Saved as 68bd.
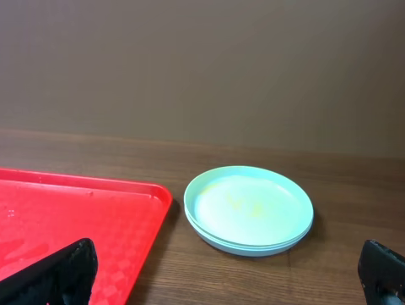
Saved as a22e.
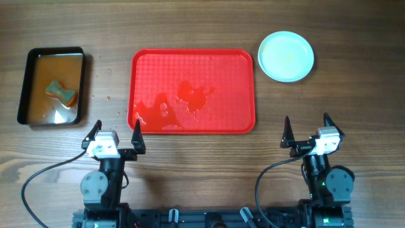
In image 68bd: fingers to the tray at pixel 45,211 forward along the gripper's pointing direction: 25 centimeters
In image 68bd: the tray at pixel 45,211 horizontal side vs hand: Left
